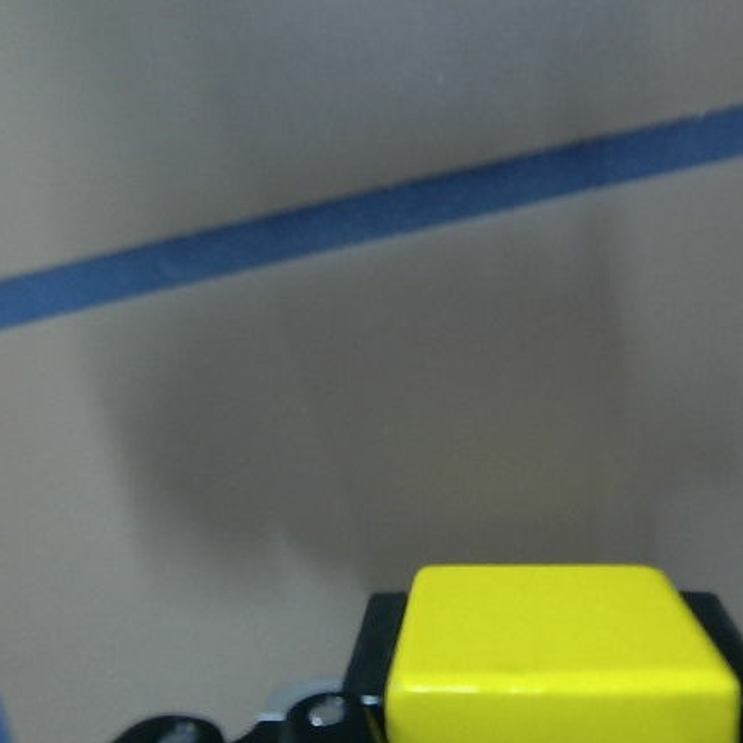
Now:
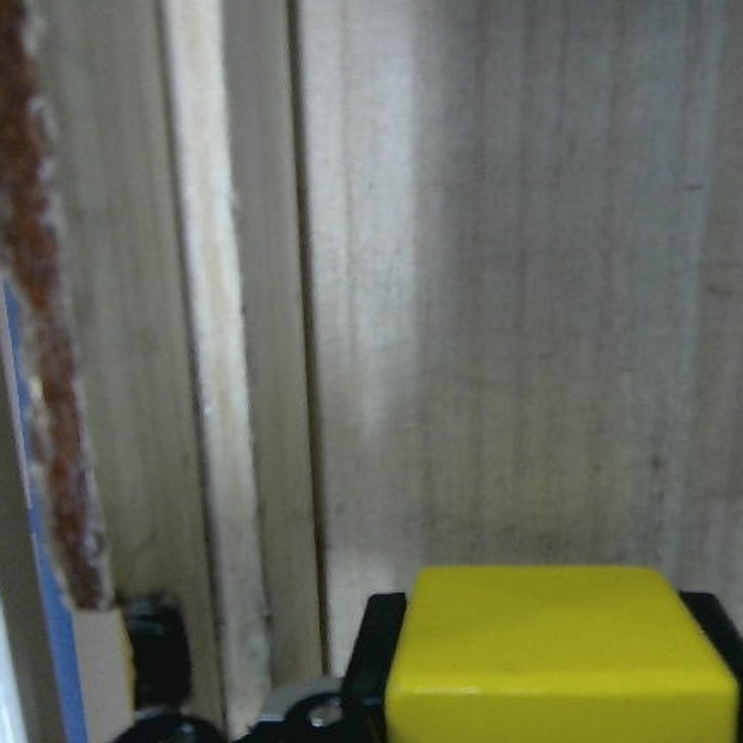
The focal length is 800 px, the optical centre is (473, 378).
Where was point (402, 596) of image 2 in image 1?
on the gripper
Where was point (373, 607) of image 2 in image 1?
on the gripper
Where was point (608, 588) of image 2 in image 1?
moved
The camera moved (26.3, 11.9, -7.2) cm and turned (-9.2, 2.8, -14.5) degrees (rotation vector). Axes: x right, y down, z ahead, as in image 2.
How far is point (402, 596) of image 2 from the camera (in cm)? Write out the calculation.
In image 1: it moves with the camera, so can't triangulate
Estimated depth ≈ 13.9 cm
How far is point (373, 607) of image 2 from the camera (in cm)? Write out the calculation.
In image 1: it moves with the camera, so can't triangulate
Estimated depth ≈ 13.6 cm
